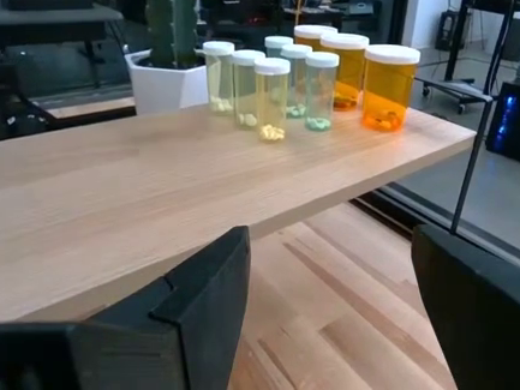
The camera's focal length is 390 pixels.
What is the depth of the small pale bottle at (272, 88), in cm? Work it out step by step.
Physical size ≈ 6.3 cm
Opposite edges: (272, 59), (272, 142)
Size in pixels = 142 - 59 = 83 px
Distance from the camera = focal length · physical size / size in pixels = 390 · 6.3 / 83 = 29.6 cm
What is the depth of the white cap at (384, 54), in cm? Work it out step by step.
Physical size ≈ 4.5 cm
Opposite edges: (365, 54), (419, 54)
Size in pixels = 419 - 365 = 54 px
Distance from the camera = focal length · physical size / size in pixels = 390 · 4.5 / 54 = 32.5 cm
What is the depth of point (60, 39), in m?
0.907
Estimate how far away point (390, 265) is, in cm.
40.5
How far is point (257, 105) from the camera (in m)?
0.300
